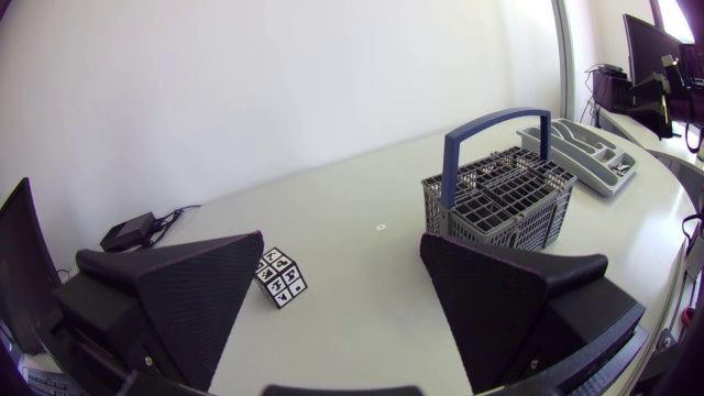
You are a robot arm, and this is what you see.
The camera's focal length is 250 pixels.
[request] Depth-wise, how much farther is the point at 262,144 than the point at 397,338?
[reply] It's 48.0 centimeters farther away.
[request] Depth-wise, how much farther is the point at 334,156 than the point at 341,183?
[reply] It's 14.4 centimeters farther away.
[request] Depth-wise, how much farther is the point at 144,208 than the point at 516,163?
[reply] It's 38.2 centimeters farther away.
[request] In this picture, how far from the camera is the point at 336,184?
[reply] Looks like 67.0 centimeters.
